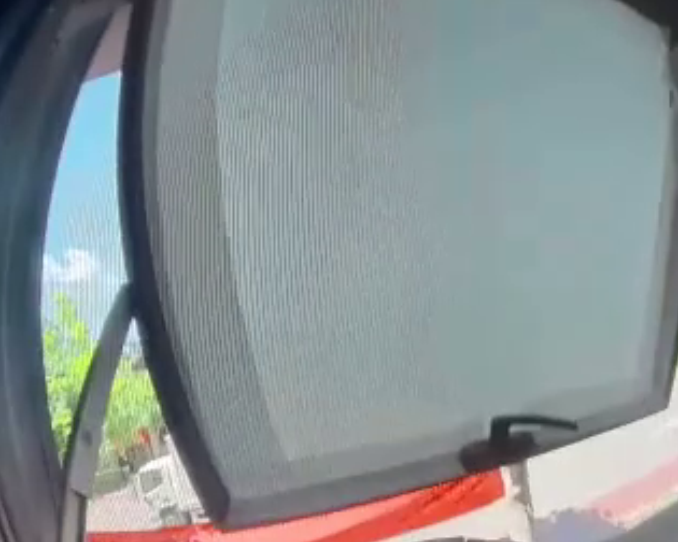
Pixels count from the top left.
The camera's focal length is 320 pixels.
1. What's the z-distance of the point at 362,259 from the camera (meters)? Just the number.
0.384
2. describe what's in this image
A large, dark-framed translucent panel with a handle fills most of the view, with bright sky, green foliage and a white vehicle visible past its left edge.
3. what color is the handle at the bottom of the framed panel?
The handle is black.
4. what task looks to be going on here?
Possibly opening or closing a framed panel
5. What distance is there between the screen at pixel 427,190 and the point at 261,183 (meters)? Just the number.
0.181
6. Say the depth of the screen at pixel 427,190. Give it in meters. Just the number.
0.385
